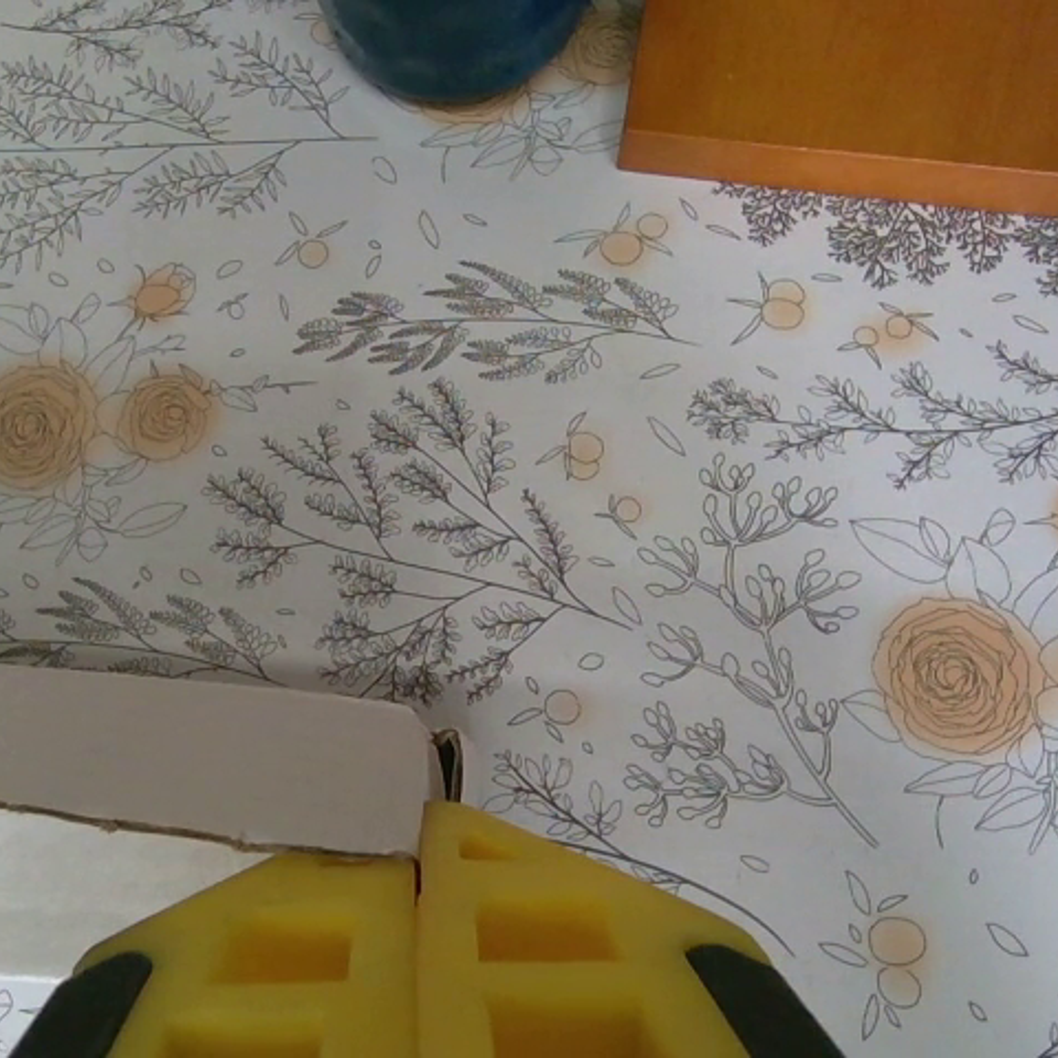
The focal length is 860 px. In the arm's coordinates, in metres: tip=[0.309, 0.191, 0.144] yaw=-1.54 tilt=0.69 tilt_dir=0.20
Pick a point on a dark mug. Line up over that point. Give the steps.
Dark mug: at (426, 49)
Spot straight below the gripper: (481, 786)
Gap right in the picture: about -0.005 m
Gap up in the picture: about 0.196 m
Picture right, in the arm's axes = (cos(yaw), sin(yaw)) = (cos(-1.54), sin(-1.54)) = (0.031, -1.000)
Picture up, in the arm's axes = (-sin(yaw), cos(yaw)) = (1.000, 0.031)
Move = gap right * picture right + gap up * picture up = -0.005 * (0.031, -1.000) + 0.196 * (1.000, 0.031) = (0.196, 0.011) m
Goal = tip + move = (0.309, 0.191) + (0.196, 0.011) = (0.505, 0.202) m
Length of the move = sqrt(0.196^2 + 0.011^2) = 0.196 m
Already lined up (within 0.02 m)? 0.196 >= 0.02, so no
